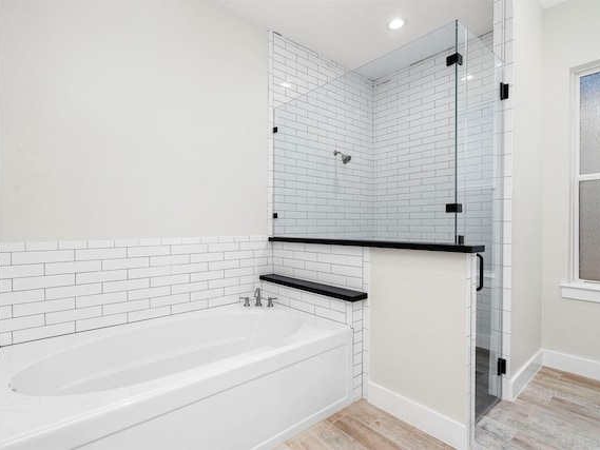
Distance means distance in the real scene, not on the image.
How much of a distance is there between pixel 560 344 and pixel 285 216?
244cm

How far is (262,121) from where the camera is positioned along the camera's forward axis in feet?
9.32

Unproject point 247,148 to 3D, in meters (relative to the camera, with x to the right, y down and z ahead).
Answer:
(-0.46, -0.66, 2.73)

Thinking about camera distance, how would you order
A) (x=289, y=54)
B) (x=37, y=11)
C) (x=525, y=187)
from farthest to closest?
(x=289, y=54) > (x=525, y=187) > (x=37, y=11)

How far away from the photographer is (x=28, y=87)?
1754 millimetres

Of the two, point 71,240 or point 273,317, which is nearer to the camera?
point 71,240

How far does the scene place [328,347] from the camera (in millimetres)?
1906

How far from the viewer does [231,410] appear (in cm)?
146

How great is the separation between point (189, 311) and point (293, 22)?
8.44 feet

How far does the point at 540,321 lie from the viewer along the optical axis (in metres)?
2.65

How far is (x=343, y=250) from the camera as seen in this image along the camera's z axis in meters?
2.23

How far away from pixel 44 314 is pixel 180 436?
1.18 metres

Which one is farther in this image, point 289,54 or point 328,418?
point 289,54

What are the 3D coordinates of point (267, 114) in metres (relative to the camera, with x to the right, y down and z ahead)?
(-0.30, -1.00, 2.88)

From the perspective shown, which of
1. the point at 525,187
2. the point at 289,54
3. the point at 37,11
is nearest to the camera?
the point at 37,11

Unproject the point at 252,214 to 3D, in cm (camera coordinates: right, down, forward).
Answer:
(-42, -9, 279)

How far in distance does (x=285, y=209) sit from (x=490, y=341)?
185 centimetres

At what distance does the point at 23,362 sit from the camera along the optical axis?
5.14 feet

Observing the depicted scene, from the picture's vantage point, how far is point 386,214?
2.93m

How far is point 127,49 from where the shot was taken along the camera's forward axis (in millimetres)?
2098

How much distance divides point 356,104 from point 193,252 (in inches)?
85.6

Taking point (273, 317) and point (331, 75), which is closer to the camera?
point (273, 317)

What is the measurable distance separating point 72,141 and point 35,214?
1.56ft
